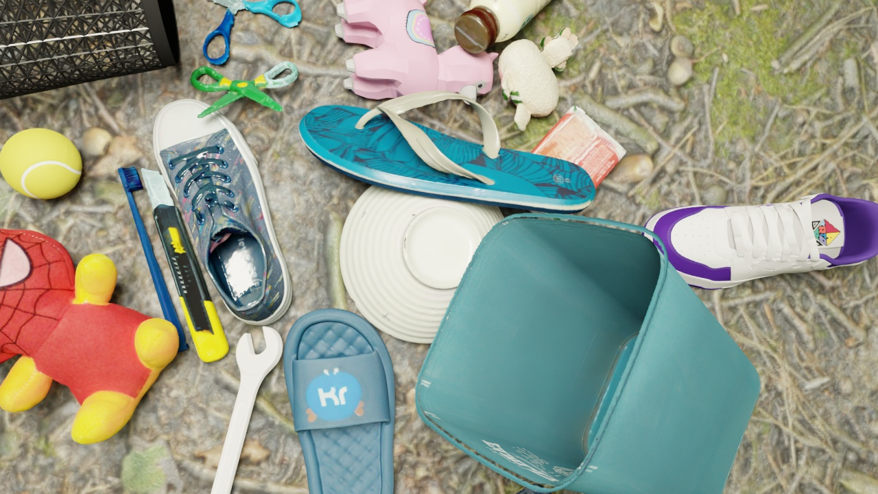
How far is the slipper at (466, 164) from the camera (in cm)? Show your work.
Opposite edges: (299, 134), (587, 174)
True size parallel to the image plane ≈ 27.4 cm
Apparent size = sqrt((587 - 299)^2 + (174 - 134)^2) = 291 px
Focal length ≈ 630 px
Depth = focal length * true size / apparent size = 630 * 27.4 / 291 = 59.3 cm
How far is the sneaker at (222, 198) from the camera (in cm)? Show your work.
Opposite edges: (179, 99), (277, 320)
True size parallel to the image plane ≈ 22.8 cm
Apparent size = sqrt((277 - 179)^2 + (320 - 99)^2) = 242 px
Depth = focal length * true size / apparent size = 630 * 22.8 / 242 = 59.4 cm
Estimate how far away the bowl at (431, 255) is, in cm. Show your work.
Opposite edges: (467, 203), (391, 336)
True size parallel to the image plane ≈ 14.5 cm
Apparent size = sqrt((467 - 391)^2 + (336 - 203)^2) = 153 px
Depth = focal length * true size / apparent size = 630 * 14.5 / 153 = 59.7 cm
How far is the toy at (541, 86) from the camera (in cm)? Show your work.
Opposite edges: (523, 39), (523, 130)
True size parallel to the image plane ≈ 9.5 cm
Apparent size = 130 - 39 = 91 px
Depth = focal length * true size / apparent size = 630 * 9.5 / 91 = 65.8 cm
